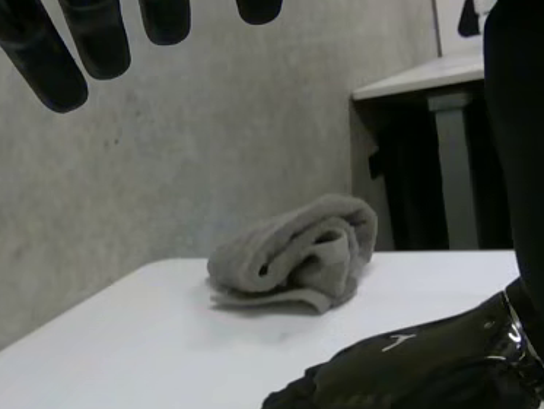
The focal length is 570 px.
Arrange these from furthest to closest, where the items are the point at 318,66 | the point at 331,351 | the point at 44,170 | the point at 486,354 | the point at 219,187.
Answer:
the point at 318,66
the point at 219,187
the point at 44,170
the point at 331,351
the point at 486,354

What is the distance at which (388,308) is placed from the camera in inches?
22.95

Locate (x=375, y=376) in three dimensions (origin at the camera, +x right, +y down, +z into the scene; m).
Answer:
(0.046, 0.077, 0.251)

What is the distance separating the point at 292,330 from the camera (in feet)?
1.911

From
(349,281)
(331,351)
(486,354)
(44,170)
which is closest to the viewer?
(486,354)

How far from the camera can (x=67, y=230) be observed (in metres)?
0.794

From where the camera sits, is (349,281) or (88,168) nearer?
(349,281)

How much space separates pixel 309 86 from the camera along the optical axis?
136.8 cm

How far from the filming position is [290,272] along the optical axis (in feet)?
2.046

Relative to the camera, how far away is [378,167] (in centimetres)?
168.2

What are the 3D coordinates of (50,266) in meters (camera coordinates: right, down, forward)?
(-0.299, 0.084, 0.769)

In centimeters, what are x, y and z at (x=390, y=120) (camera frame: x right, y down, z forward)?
(34.9, -24.6, 171.0)

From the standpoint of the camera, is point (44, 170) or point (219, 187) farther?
point (219, 187)

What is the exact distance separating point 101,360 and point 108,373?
0.038 metres

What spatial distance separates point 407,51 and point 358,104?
17.60 inches

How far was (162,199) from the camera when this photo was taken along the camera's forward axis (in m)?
0.951

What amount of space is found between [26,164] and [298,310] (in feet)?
1.327

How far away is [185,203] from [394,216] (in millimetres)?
907

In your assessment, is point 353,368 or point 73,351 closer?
point 353,368

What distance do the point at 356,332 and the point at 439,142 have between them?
1008 millimetres

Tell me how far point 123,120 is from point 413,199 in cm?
105.7

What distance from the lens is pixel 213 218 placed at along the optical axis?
1057 mm

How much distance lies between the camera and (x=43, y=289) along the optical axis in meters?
0.757
